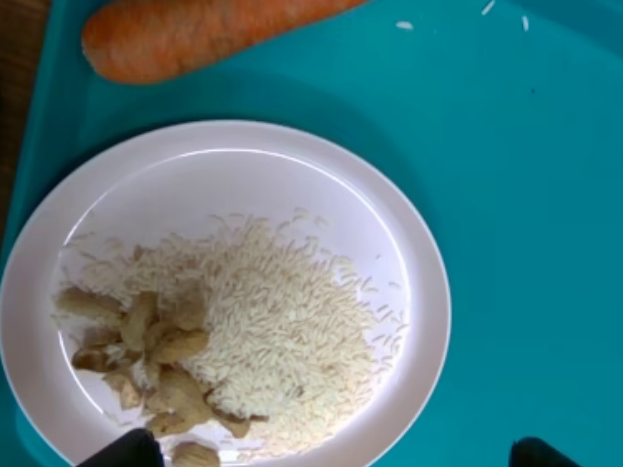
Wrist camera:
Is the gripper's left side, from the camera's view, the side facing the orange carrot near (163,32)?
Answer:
yes
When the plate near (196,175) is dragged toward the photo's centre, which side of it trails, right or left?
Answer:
left
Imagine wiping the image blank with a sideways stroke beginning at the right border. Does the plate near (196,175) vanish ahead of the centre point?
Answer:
no
